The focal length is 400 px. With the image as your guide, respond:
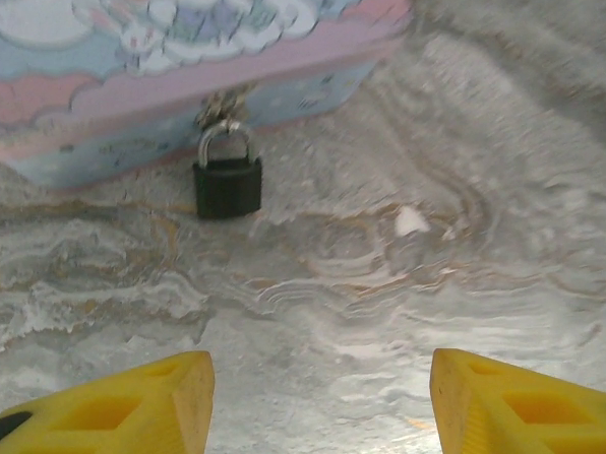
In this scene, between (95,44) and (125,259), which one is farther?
(125,259)

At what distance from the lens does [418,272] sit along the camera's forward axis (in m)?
0.231

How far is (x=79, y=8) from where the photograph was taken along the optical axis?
0.131 meters

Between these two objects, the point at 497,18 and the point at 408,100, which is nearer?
the point at 408,100

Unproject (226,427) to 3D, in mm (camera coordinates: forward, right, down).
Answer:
(192, -37, 96)

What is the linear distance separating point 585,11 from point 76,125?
0.370 metres

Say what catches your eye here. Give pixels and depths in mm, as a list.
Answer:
- padlock [227, 182]: 185 mm
- blue tin [138, 80]: 133 mm

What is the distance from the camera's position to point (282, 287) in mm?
209

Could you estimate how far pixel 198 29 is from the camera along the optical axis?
0.141m

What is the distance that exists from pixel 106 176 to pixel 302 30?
11.1 cm

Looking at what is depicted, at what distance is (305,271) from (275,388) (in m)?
0.061

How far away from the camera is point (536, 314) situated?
24.8 cm

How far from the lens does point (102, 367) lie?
0.183 meters

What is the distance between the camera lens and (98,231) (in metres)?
0.191

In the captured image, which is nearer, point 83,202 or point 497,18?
point 83,202

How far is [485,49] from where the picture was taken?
0.271 metres

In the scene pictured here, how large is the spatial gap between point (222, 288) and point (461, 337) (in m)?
0.141

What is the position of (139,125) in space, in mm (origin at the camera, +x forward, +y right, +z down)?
(147, -60, -37)
